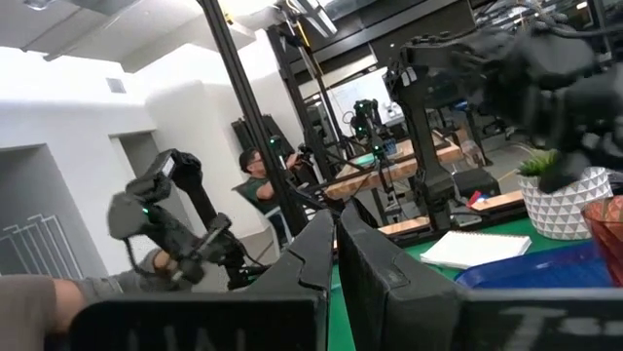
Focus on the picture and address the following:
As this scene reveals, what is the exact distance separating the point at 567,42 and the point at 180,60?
4812 millimetres

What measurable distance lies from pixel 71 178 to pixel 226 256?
352.9cm

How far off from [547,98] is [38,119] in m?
4.434

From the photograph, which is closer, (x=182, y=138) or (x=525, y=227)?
(x=525, y=227)

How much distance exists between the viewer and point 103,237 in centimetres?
360.0

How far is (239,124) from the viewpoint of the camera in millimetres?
4607

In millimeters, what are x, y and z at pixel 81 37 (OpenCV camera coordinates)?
(-2610, -1525, 3554)

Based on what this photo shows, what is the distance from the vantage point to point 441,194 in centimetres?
73.8

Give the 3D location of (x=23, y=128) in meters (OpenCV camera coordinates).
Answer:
(-2.973, -0.447, 3.236)

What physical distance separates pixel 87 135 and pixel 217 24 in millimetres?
3909

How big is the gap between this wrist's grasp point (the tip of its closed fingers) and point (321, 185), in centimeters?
188.1

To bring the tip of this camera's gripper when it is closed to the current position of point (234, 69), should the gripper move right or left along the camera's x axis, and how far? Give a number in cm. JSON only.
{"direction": "left", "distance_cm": 20.0}

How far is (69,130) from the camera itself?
11.924 feet

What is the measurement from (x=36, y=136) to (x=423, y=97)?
4.122m

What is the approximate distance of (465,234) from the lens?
71.2 cm

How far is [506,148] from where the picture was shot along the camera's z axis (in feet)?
12.237

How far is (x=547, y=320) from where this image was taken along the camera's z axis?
0.035 m

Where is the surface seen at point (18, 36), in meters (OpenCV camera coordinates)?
(-2.974, -1.370, 3.179)

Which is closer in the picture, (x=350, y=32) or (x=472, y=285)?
(x=472, y=285)

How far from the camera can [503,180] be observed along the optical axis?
290.2cm

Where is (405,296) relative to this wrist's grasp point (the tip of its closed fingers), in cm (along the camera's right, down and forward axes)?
(0.6, 0.3, -5.4)

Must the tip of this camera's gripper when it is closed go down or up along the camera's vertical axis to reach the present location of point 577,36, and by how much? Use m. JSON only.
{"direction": "up", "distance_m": 0.163}

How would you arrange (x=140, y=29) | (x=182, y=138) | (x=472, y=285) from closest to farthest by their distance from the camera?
(x=472, y=285) < (x=140, y=29) < (x=182, y=138)

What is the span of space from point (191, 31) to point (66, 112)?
182.5cm

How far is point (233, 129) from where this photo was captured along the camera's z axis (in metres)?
4.635

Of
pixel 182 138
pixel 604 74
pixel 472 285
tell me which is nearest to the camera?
pixel 604 74
